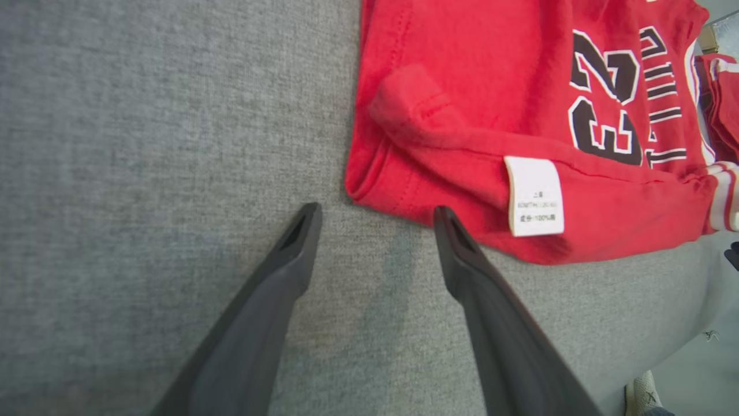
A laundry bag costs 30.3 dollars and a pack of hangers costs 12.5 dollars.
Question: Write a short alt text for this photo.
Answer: A two-fingered gripper hovers near a crumpled red sports top with a white label showing.

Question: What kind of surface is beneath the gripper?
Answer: Grey fabric

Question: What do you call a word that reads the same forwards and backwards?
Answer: A palindrome

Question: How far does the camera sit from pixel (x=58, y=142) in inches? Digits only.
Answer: 2.6

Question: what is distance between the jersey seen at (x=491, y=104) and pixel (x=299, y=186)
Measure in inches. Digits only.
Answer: 3.8

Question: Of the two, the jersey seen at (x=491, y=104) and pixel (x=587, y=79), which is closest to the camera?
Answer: jersey seen at (x=491, y=104)

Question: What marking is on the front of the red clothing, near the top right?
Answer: Black letters and numbers outlined in white

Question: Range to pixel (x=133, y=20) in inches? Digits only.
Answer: 2.9

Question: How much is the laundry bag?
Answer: The laundry bag costs 30.3 dollars.

